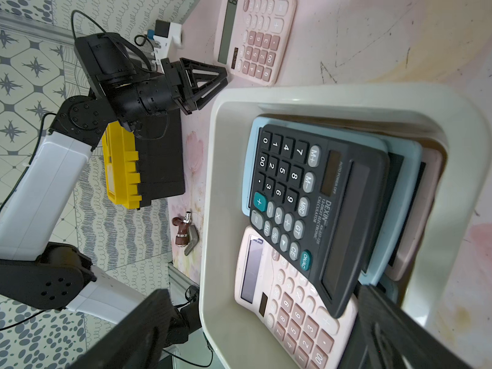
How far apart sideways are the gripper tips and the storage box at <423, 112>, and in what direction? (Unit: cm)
7.2 cm right, approximately.
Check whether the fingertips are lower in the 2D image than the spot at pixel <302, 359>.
No.
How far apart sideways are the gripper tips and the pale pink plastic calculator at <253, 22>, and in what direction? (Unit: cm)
1.8 cm left, approximately.
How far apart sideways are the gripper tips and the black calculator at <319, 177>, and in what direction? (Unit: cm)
4.6 cm right, approximately.
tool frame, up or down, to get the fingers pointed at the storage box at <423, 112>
You'd move up.
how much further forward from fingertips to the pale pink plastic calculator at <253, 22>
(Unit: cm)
Approx. 35.4 cm.
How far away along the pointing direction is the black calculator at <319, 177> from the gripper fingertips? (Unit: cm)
Estimated 9.3 cm.
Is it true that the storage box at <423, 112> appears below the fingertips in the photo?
No.
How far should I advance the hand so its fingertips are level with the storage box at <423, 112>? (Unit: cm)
Something like 3.5 cm.
